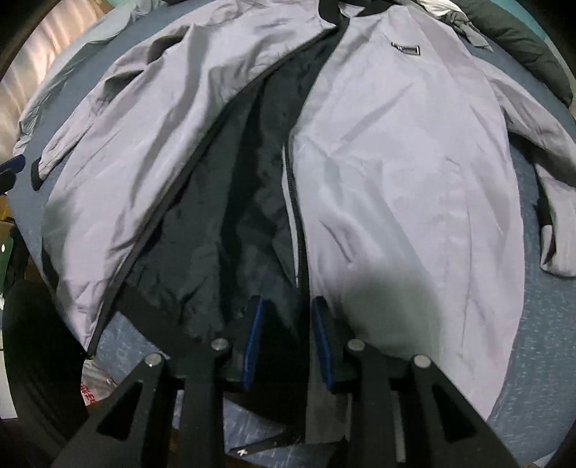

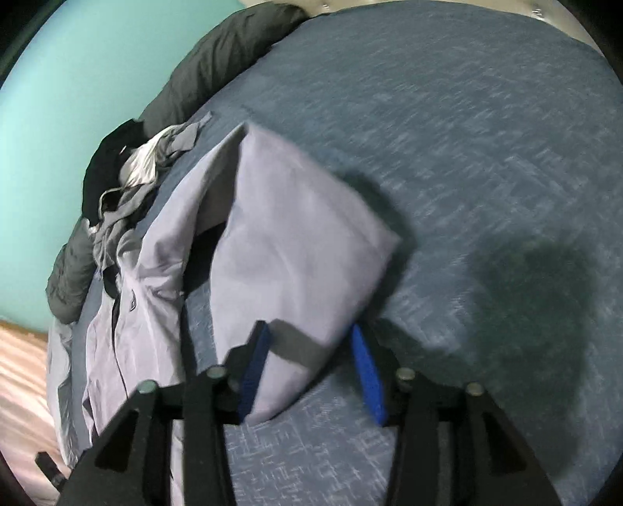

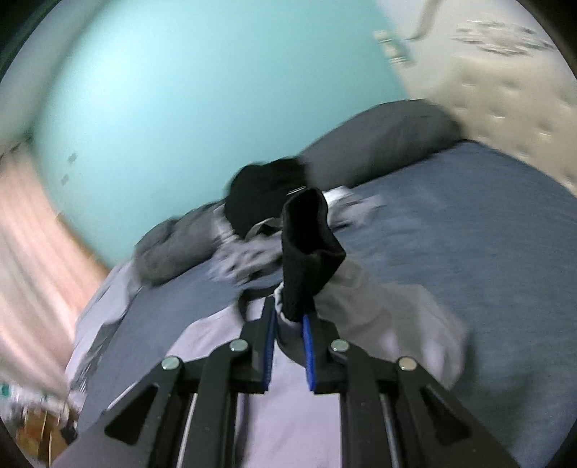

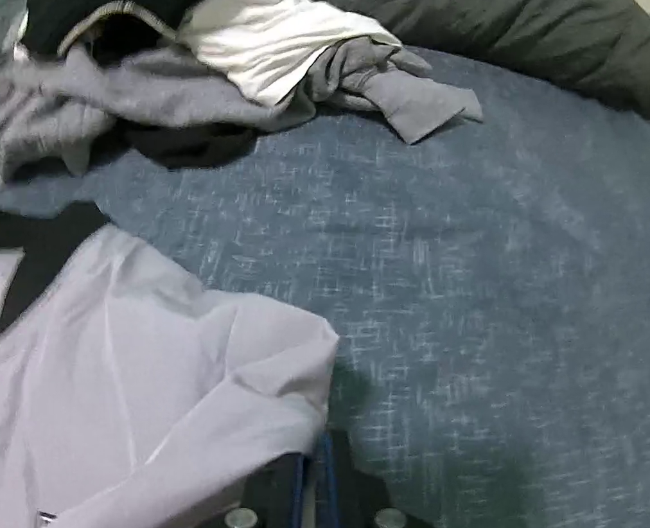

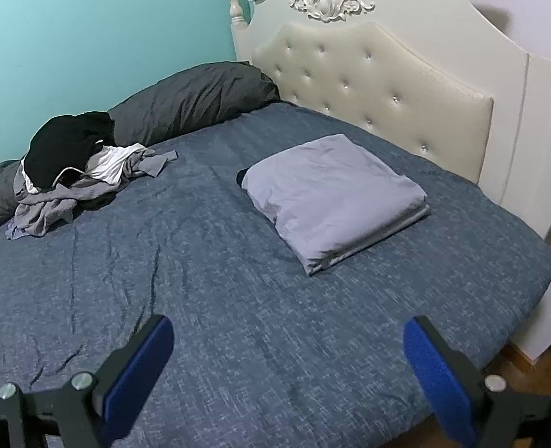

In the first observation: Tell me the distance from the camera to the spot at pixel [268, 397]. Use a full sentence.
The spot at pixel [268, 397] lies at roughly 13.8 cm from the camera.
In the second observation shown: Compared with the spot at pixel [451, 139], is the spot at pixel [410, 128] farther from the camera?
yes
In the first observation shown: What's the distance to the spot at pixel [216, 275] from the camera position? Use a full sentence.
The spot at pixel [216, 275] is at a depth of 15.7 cm.
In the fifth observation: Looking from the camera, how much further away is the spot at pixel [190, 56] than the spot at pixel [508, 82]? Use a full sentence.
Compared with the spot at pixel [508, 82], the spot at pixel [190, 56] is farther from the lens by 88.3 cm.
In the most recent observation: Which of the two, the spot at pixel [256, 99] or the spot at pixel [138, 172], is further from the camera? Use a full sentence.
Between the spot at pixel [256, 99] and the spot at pixel [138, 172], the more distant from the lens is the spot at pixel [256, 99].
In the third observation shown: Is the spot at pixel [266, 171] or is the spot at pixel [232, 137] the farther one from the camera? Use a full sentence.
Looking at the spot at pixel [266, 171] and the spot at pixel [232, 137], the one further back is the spot at pixel [232, 137].
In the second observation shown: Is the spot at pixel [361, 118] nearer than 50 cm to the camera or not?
yes
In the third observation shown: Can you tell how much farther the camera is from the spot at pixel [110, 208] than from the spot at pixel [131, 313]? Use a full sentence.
Subtracting the depth of the spot at pixel [131, 313] from that of the spot at pixel [110, 208] gives 29.0 cm.
